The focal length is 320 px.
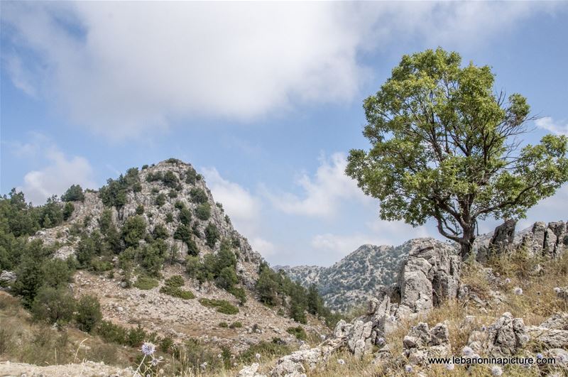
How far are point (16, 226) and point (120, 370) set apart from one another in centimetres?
7313

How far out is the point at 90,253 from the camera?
189 feet

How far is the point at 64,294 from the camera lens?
32312mm

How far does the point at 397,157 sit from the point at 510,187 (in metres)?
4.35

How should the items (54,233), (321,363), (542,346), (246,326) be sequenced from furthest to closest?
(54,233) → (246,326) → (321,363) → (542,346)

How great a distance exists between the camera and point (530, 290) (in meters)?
7.29

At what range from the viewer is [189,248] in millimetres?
71250

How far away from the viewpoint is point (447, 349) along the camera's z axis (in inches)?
194

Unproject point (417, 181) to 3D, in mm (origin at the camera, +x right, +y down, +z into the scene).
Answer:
(5055, -268, 12242)

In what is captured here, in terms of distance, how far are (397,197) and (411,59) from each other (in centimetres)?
659

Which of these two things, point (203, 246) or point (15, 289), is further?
point (203, 246)

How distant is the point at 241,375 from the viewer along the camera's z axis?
642cm

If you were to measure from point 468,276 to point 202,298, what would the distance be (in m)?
52.9

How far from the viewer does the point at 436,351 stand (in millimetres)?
4859

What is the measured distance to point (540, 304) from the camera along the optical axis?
626 centimetres

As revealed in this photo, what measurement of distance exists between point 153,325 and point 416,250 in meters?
39.9

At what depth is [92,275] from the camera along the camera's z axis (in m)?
54.2

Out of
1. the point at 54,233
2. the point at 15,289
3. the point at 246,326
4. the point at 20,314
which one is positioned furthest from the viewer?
the point at 54,233

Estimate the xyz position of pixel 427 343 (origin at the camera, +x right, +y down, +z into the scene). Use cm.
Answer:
(230, 250, 521)

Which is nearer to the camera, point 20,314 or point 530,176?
point 530,176

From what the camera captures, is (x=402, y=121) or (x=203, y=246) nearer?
(x=402, y=121)

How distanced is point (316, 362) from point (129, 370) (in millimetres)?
7512

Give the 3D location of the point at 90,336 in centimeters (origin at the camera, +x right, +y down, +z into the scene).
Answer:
(-1700, 1298, 2848)
